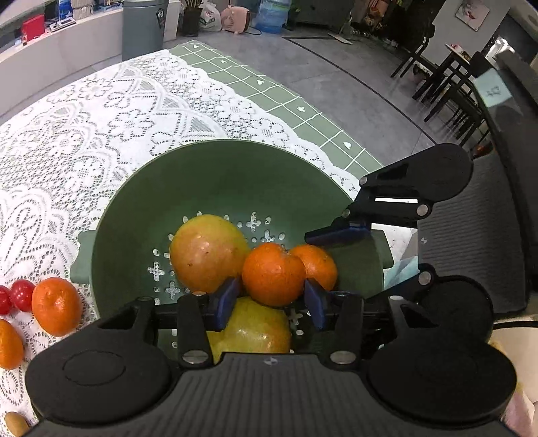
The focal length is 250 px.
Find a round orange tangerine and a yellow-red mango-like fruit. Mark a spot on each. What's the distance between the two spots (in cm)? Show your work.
Round orange tangerine: pixel (273, 274), depth ≈ 14.8 cm
Yellow-red mango-like fruit: pixel (208, 252), depth ≈ 16.1 cm
Difference across the image ≈ 4.4 cm
Depth difference = 16.1 - 14.8 = 1.3 cm
Straight-line distance = √(difference across the image² + depth difference²) = √(4.4² + 1.3²) = 4.6 cm
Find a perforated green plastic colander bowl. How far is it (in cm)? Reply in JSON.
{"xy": [222, 175], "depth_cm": 20.8}
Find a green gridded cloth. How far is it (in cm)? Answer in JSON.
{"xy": [269, 91], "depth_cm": 40.3}
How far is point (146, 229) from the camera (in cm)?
17.4
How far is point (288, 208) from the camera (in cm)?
23.6
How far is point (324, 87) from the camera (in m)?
1.416
